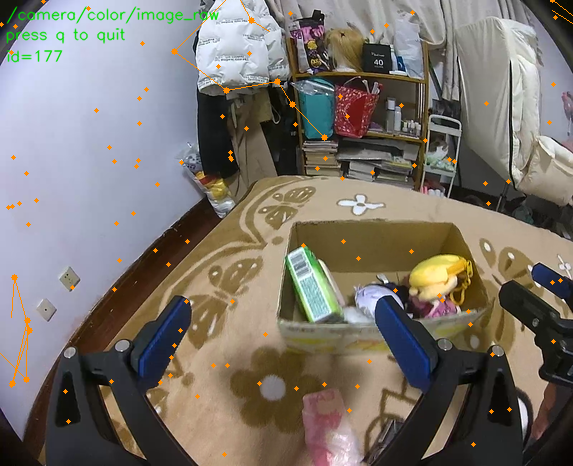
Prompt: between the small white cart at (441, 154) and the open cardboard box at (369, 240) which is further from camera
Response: The small white cart

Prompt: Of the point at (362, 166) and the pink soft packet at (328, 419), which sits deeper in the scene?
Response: The point at (362, 166)

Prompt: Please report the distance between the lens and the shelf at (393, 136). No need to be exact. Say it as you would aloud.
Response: Ninety-five centimetres

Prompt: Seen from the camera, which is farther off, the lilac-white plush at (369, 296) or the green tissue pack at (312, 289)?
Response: The lilac-white plush

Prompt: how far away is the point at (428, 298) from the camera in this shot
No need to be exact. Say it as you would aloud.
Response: Nineteen centimetres

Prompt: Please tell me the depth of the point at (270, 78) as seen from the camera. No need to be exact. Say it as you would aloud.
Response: Eighty-three centimetres

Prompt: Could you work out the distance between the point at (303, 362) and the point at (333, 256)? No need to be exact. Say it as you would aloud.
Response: Sixteen centimetres

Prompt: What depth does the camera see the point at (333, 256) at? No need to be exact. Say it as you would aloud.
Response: Thirty-three centimetres

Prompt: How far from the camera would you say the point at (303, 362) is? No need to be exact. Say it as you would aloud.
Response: Twenty-five centimetres

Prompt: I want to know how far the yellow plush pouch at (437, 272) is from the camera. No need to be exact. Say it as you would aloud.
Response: Twenty centimetres

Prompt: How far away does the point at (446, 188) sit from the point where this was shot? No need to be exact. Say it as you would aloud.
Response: One hundred nine centimetres

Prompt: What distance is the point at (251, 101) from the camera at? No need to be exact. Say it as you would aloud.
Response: Ninety-nine centimetres

